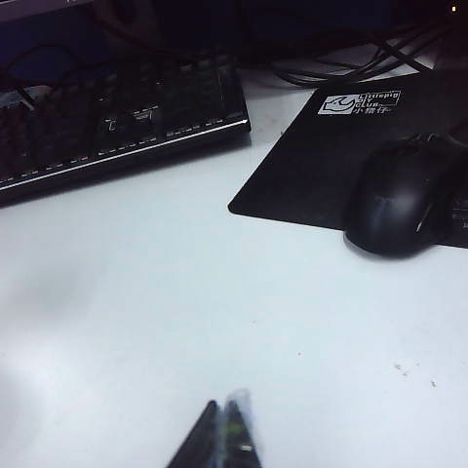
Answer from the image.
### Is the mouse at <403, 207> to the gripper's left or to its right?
Right.

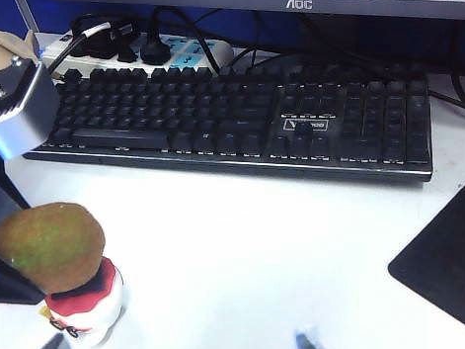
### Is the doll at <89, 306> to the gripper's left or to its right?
Left.

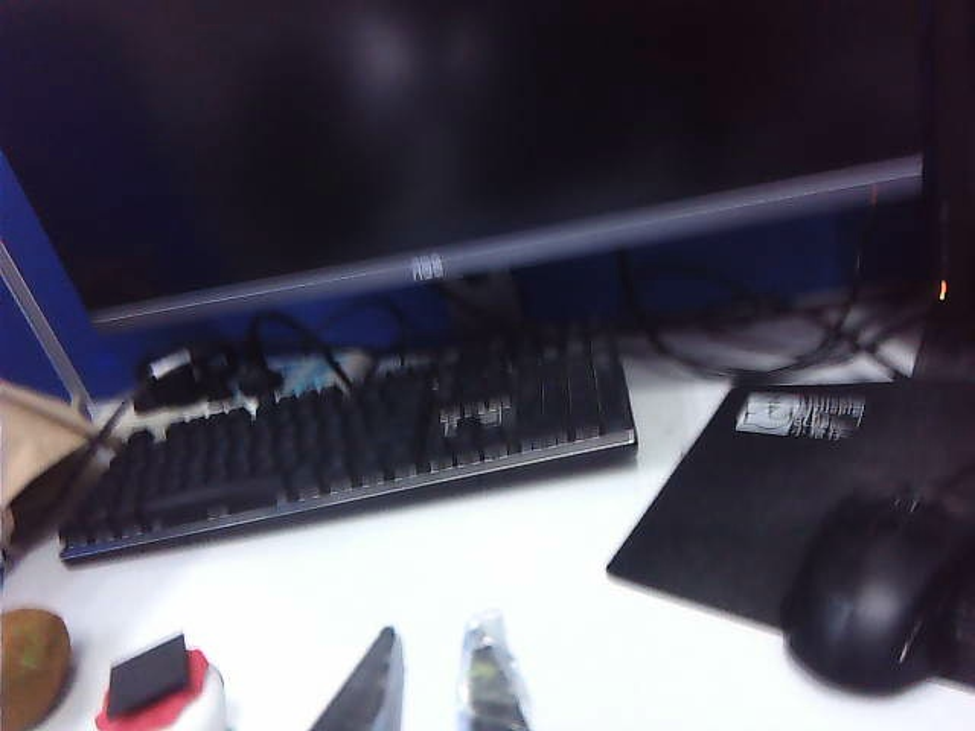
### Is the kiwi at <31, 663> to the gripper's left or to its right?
Left.

